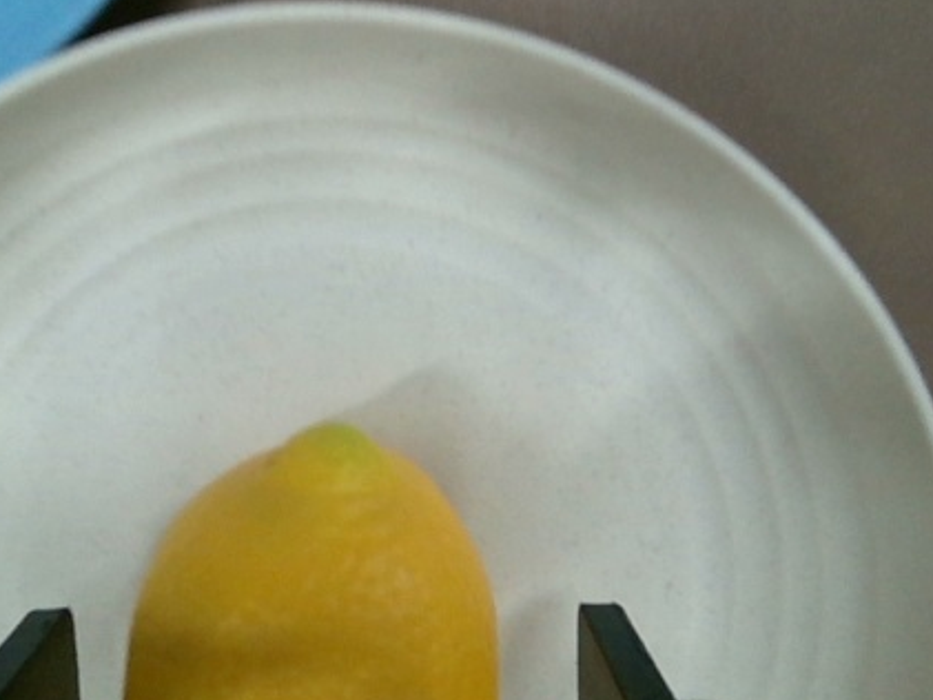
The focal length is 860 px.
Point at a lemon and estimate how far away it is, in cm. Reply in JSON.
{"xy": [313, 692], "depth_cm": 13.1}
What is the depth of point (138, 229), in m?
0.162
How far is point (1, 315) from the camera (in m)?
0.163
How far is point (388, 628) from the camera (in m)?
0.134
